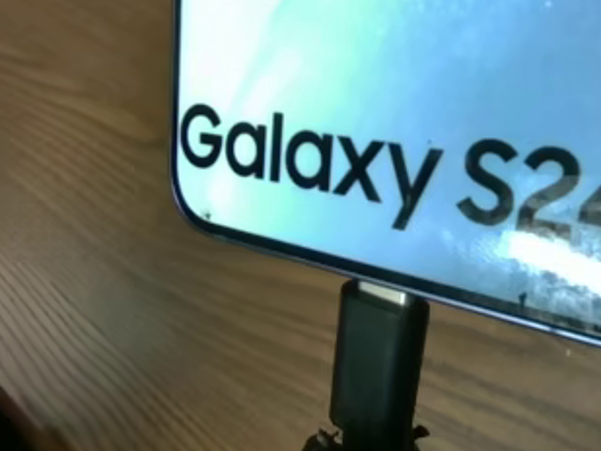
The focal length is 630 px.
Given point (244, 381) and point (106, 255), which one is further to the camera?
point (106, 255)

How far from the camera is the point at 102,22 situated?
0.457m

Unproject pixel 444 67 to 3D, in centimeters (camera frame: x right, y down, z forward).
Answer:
(1.6, -1.7, 6.7)

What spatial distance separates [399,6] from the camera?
6.8cm

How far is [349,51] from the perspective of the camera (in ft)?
0.237

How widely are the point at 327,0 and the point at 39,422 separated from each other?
15.47 inches

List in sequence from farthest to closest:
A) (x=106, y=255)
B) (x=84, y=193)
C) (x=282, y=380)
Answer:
1. (x=84, y=193)
2. (x=106, y=255)
3. (x=282, y=380)

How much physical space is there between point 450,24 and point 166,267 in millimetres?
318

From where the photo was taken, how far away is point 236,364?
32.4 cm

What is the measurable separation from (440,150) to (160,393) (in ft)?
1.019

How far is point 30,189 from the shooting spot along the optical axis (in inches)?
18.12

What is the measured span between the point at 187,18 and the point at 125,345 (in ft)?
1.035

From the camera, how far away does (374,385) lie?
0.267 ft

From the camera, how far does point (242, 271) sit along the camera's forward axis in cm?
33.5

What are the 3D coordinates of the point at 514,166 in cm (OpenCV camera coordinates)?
(2.3, -0.6, 6.6)

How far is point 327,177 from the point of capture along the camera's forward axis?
7.6 cm

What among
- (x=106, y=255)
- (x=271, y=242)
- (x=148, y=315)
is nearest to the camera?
(x=271, y=242)

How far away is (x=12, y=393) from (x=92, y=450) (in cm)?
8.6

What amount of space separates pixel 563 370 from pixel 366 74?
0.655 feet

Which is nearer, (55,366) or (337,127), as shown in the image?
(337,127)

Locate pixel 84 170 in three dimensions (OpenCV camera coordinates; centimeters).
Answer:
(-13.8, -3.6, 43.1)

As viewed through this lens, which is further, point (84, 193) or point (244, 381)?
point (84, 193)

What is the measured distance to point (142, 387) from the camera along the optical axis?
1.174 feet
